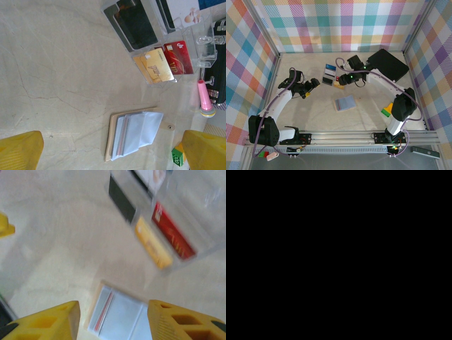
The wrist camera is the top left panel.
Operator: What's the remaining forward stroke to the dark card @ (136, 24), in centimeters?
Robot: around 16.0 cm
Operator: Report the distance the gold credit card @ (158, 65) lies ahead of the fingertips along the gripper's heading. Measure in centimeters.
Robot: around 18.6 cm
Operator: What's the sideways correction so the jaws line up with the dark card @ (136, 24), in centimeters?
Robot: right 3.8 cm
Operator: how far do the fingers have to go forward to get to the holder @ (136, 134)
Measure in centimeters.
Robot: around 16.5 cm
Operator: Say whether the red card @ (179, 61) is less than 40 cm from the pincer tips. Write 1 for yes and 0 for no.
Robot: 1
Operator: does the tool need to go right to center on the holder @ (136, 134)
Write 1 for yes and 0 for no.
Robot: 1
